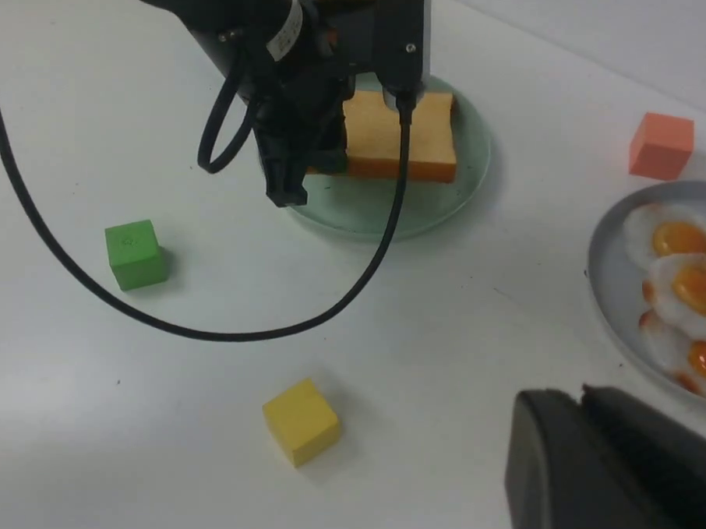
Seen from the camera, the green cube near (x=137, y=262) lies at a depth of 51 centimeters.
Seen from the camera, the fried egg near (x=667, y=229) lies at a depth of 52 centimeters.
Seen from the camera, the orange cube near (x=664, y=139) lies at a depth of 54 centimeters.
Seen from the camera, the yellow cube near (x=303, y=424) lies at a depth of 43 centimeters.
In reality, the yellow cube near (x=303, y=424) is 4 centimeters wide.
